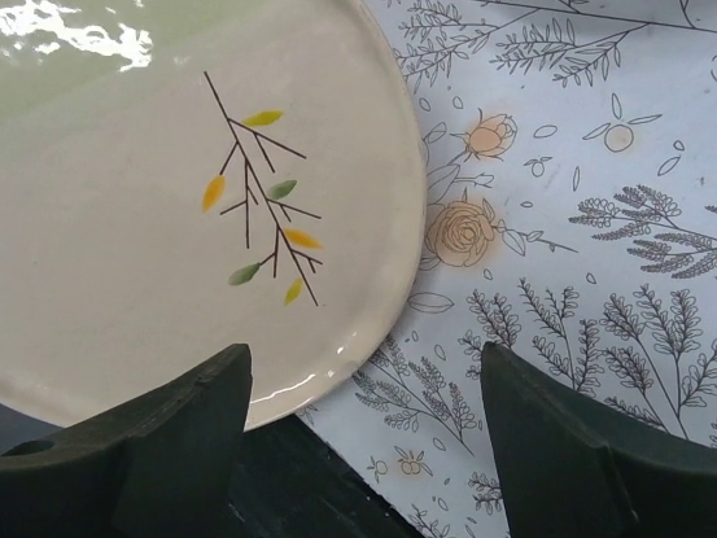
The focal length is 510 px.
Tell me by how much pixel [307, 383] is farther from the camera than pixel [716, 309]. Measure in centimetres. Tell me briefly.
Pixel [307, 383] is farther by 6.4 cm.
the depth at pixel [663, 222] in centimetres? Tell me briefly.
Around 16.2 cm.
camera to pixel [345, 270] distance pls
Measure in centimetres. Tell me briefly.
Roughly 20.2 cm from the viewpoint.
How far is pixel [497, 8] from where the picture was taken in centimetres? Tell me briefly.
20.3 cm.
